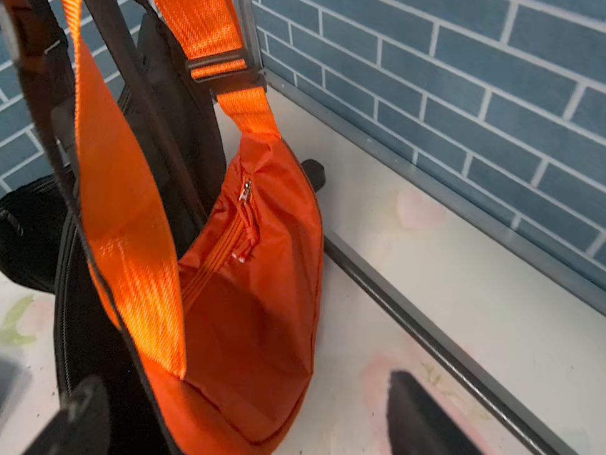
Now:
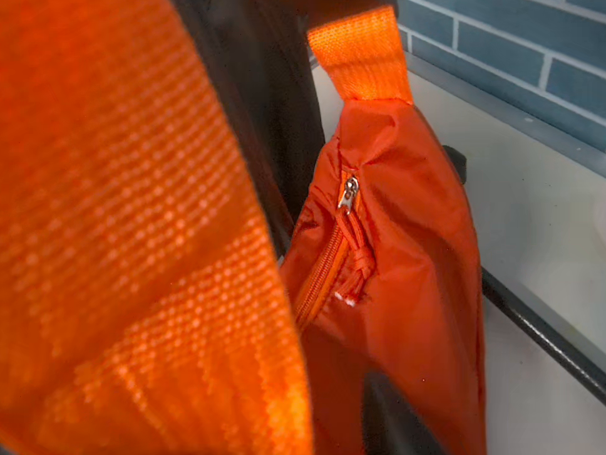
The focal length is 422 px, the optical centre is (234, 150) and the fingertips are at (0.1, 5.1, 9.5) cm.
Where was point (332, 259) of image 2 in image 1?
[233, 233]
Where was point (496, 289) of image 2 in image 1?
[333, 251]
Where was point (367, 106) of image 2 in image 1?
[255, 137]
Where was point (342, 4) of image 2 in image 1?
[235, 84]
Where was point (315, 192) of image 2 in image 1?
[225, 189]
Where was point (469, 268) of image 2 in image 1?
[314, 238]
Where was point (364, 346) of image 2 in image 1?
[248, 286]
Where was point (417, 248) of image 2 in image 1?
[281, 226]
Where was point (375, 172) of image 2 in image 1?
[260, 178]
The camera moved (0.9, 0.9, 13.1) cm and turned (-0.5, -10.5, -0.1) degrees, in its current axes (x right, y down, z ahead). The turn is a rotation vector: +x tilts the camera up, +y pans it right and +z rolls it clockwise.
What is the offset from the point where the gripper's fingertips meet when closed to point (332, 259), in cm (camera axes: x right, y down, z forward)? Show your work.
Match in image 1: (233, 233)
Lens distortion: small
Without the rotation = (233, 233) rotated by (0.5, 10.5, 0.1) degrees = (311, 231)
Parallax in y = 231 - 259 = -28 px
Pixels from centre = 231 - 150 = 81 px
Depth = (focal length × move down - pixels from centre × move ahead) / parallax = (422 × 0.9 - 81 × 13.1) / (-28) = (379.8 - 1061.1) / (-28) = -681.3 / (-28) = 24.3 cm
Right of the camera ≈ 5.6 cm
Down from the camera ≈ 5.8 cm
Offset = (right, down, depth) - fingertips = (5.6, 5.8, 24.3) - (0.1, 5.1, 9.5) = (5.5, 0.7, 14.8) cm
Would closing now pinch that exact spot? no
